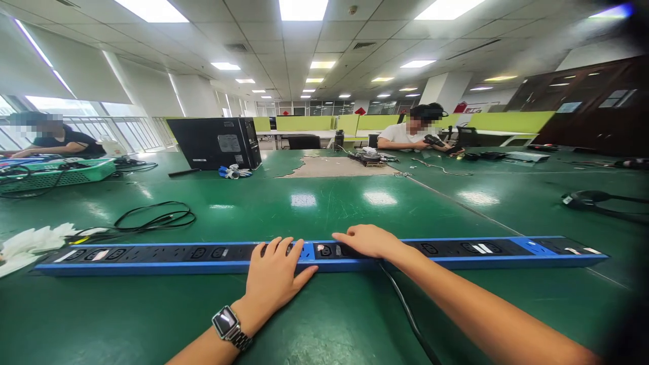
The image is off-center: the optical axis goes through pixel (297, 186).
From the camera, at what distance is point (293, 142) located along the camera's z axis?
200.8 cm

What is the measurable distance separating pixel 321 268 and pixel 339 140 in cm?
136.2

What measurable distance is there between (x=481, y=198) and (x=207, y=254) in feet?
3.090

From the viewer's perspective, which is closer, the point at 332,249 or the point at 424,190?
the point at 332,249

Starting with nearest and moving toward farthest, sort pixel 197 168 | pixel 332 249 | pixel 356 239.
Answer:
pixel 356 239, pixel 332 249, pixel 197 168

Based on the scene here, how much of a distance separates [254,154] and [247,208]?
1.727 ft

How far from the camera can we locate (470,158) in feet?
3.805

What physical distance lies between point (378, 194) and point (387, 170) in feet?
1.259

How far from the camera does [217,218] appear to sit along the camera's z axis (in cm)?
50.1

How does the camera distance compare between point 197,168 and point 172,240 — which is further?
point 197,168

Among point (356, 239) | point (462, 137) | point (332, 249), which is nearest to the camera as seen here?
point (356, 239)

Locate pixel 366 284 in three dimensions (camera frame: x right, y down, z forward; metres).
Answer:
(0.126, 0.237, 0.289)

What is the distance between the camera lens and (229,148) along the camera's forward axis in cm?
89.3

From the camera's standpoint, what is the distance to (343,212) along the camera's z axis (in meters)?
0.518

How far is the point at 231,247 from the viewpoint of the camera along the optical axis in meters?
0.333

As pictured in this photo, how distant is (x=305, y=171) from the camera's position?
930 millimetres

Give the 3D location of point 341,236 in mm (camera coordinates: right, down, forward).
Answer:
(89, 134, 322)

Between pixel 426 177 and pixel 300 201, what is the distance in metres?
0.701

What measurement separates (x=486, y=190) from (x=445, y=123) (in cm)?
486.9

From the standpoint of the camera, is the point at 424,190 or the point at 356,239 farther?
the point at 424,190

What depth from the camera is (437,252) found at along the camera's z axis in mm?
316

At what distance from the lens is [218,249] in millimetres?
329

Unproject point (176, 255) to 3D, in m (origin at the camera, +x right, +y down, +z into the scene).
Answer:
(-0.242, 0.183, 0.318)
